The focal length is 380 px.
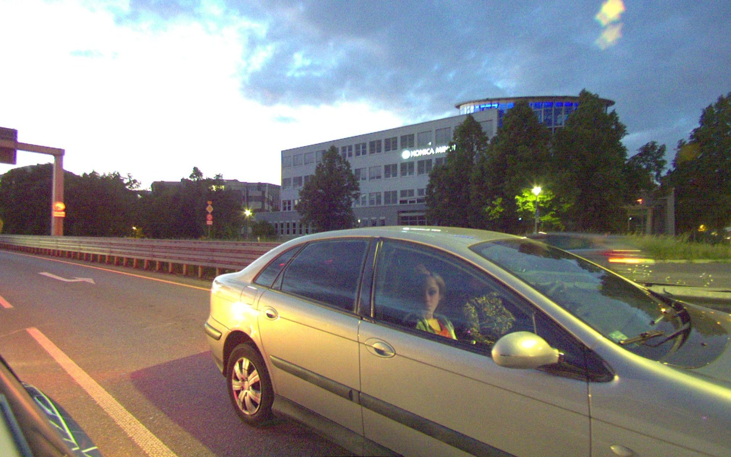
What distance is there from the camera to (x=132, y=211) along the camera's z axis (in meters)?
56.4

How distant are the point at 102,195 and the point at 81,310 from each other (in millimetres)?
52308

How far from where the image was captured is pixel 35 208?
58786 millimetres

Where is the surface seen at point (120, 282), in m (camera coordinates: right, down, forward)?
(-7.14, 1.58, 11.33)

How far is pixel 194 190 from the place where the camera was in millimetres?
62793

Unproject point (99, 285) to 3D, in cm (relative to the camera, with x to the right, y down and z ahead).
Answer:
(-724, 158, 1059)

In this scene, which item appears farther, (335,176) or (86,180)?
(86,180)

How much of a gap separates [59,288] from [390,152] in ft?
151

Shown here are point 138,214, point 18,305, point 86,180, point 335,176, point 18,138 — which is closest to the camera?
point 18,305

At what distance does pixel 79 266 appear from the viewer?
1626 cm

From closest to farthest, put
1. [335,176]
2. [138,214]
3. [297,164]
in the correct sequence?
[335,176] → [138,214] → [297,164]

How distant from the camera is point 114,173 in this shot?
67104 millimetres

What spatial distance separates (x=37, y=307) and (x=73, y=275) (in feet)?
20.2

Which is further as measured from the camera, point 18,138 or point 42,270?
point 18,138

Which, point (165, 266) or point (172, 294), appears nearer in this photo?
point (172, 294)

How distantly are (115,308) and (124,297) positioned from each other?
1.49 m

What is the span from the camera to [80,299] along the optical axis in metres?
8.43

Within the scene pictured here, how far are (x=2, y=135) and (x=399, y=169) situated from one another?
39.7 m

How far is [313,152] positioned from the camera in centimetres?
6146

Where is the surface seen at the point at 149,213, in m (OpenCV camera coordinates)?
(-37.50, -2.30, 67.79)

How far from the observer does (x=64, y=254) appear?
21.9 m

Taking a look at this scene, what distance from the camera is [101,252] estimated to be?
16.8 m

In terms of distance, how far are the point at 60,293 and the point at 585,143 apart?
31.1m
